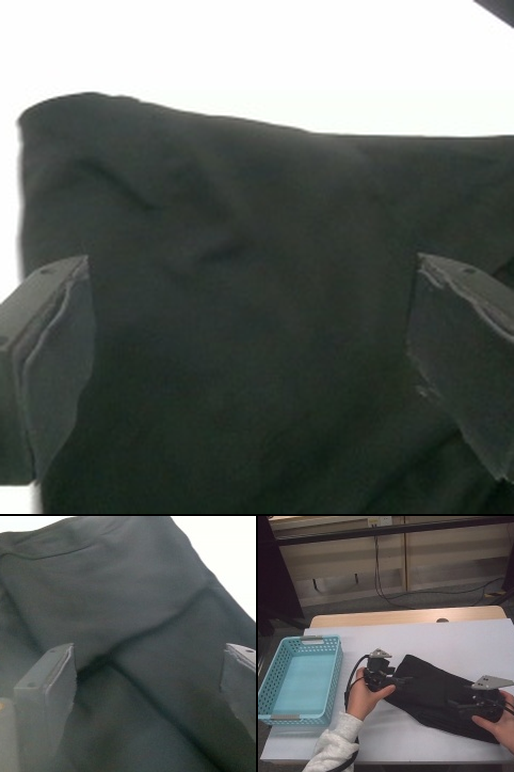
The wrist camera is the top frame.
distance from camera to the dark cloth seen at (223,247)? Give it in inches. 7.5 in
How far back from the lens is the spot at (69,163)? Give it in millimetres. 183 mm
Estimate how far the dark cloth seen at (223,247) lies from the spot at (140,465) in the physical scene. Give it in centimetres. 8.8 cm
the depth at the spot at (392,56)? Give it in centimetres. 31.9 cm
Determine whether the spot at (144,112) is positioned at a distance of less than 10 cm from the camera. No
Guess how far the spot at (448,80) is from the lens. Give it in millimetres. 327 mm
